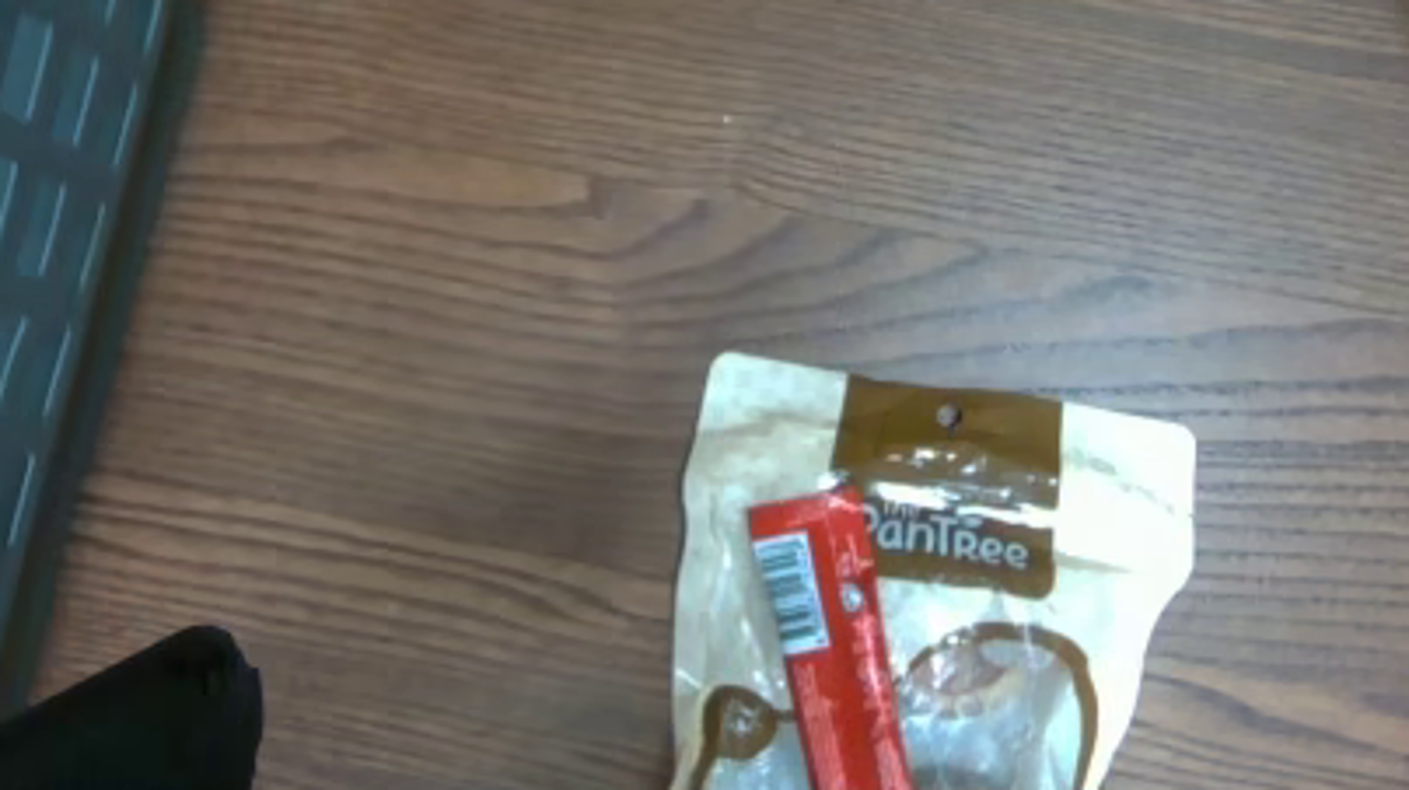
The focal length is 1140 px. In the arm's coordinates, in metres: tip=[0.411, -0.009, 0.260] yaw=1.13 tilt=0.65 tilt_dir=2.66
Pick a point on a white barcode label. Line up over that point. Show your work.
White barcode label: at (784, 554)
Going straight down, the gripper lands at: (807, 572)
Error right in the picture ≈ -0.007 m
Error up in the picture ≈ 0.005 m
Picture right, in the arm's axes = (cos(yaw), sin(yaw)) = (cos(1.13), sin(1.13)) = (0.427, 0.904)
Picture up, in the arm's axes = (-sin(yaw), cos(yaw)) = (-0.904, 0.427)
Move = error right × picture right + error up × picture up = -0.007 × (0.427, 0.904) + 0.005 × (-0.904, 0.427) = (-0.008, -0.004) m
New position = tip + move = (0.411, -0.009) + (-0.008, -0.004) = (0.403, -0.013) m
Distance to move = √((-0.008)² + (-0.004)²) = 0.009 m
Lined up before moving (within 0.02 m)? 0.009 < 0.02, so yes
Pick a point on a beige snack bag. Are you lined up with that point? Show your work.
Beige snack bag: at (1026, 487)
Going straight down, the gripper lands at: (807, 572)
Error right in the picture ≈ 0.066 m
Error up in the picture ≈ 0.024 m
Picture right, in the arm's axes = (cos(yaw), sin(yaw)) = (cos(1.13), sin(1.13)) = (0.427, 0.904)
Picture up, in the arm's axes = (-sin(yaw), cos(yaw)) = (-0.904, 0.427)
Move = error right × picture right + error up × picture up = 0.066 × (0.427, 0.904) + 0.024 × (-0.904, 0.427) = (0.006, 0.070) m
New position = tip + move = (0.411, -0.009) + (0.006, 0.070) = (0.417, 0.061) m
Distance to move = √(0.006² + 0.070²) = 0.070 m
Lined up (within 0.02 m)? 0.070 ≥ 0.02, so no
